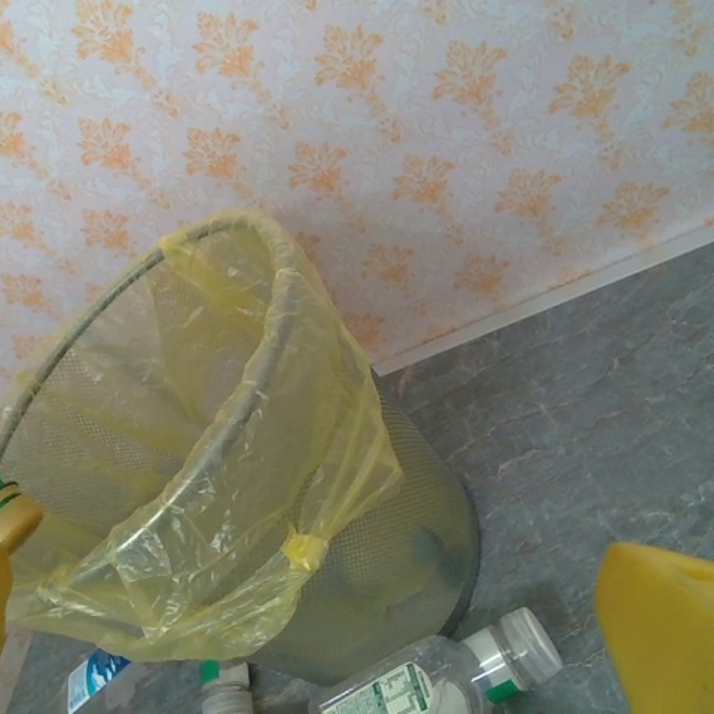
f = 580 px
**tool tip to the white label @ (397,692), distance please
Report lengths in m. A rough figure will do. Number only.**
0.33

**tool tip to the white cap @ (537,661), distance please
Report lengths in m. A rough figure will do. Number only.**
0.32

**tool tip to the small white bottle @ (438,676), distance please
Report lengths in m. A rough figure will do. Number only.**
0.33

